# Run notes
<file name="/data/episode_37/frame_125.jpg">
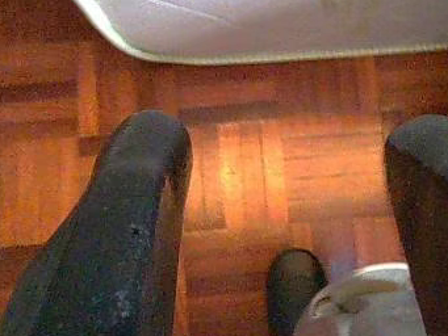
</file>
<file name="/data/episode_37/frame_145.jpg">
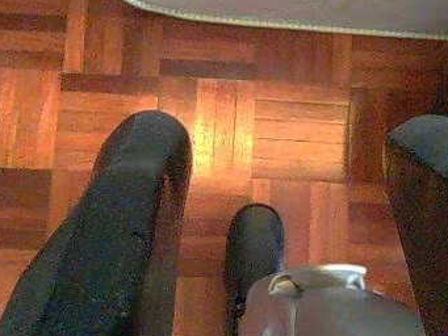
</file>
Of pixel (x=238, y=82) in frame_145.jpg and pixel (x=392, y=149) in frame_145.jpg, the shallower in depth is pixel (x=392, y=149) in frame_145.jpg.
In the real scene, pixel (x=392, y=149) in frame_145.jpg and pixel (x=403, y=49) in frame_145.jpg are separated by 650 millimetres, point to point.
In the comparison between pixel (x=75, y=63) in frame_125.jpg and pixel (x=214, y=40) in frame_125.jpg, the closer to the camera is pixel (x=214, y=40) in frame_125.jpg.
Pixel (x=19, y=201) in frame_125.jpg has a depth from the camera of 704 millimetres.
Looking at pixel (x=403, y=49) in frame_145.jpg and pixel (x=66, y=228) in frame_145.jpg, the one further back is pixel (x=403, y=49) in frame_145.jpg.
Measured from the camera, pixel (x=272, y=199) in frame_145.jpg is 688 millimetres away.
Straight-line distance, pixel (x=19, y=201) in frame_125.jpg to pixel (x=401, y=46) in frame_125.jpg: 507 millimetres.
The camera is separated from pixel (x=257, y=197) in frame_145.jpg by 688 millimetres.
